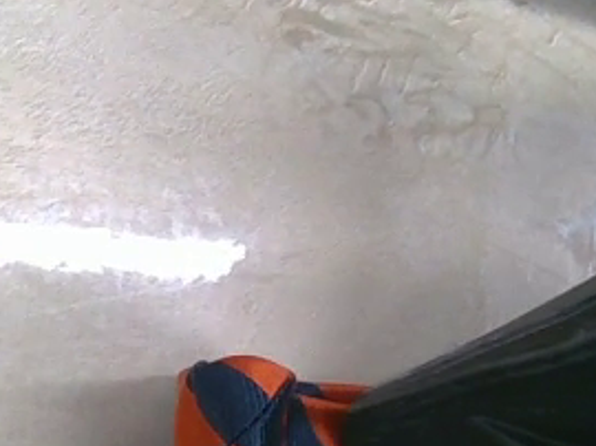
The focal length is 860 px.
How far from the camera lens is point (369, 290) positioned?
0.22m

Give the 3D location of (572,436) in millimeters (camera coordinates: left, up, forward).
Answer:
(-54, -42, 166)

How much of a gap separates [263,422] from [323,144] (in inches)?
4.03

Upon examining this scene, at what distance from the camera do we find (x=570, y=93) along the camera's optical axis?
0.849 feet

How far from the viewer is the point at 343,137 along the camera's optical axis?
8.85 inches

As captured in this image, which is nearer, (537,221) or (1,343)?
(1,343)

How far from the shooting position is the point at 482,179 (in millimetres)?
242

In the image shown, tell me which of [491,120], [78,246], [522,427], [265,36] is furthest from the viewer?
[491,120]

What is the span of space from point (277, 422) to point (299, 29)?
0.384 ft

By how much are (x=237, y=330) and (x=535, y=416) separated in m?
0.07

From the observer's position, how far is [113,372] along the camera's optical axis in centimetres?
19.2

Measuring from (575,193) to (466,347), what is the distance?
0.283 feet

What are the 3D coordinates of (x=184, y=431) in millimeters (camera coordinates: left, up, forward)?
(20, -37, 150)

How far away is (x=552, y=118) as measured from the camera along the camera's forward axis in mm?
255

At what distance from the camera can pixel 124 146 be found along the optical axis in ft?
0.66

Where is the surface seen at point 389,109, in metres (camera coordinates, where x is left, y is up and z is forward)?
(-0.024, 0.029, 0.232)

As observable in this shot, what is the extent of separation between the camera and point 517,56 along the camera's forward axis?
25.2 centimetres

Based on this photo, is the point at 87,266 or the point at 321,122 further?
the point at 321,122

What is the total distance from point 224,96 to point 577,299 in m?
0.10

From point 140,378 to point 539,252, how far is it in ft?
0.40

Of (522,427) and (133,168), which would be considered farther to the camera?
(133,168)

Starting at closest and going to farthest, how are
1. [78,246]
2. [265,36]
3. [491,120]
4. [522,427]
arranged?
1. [522,427]
2. [78,246]
3. [265,36]
4. [491,120]

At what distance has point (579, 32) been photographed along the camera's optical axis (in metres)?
0.26
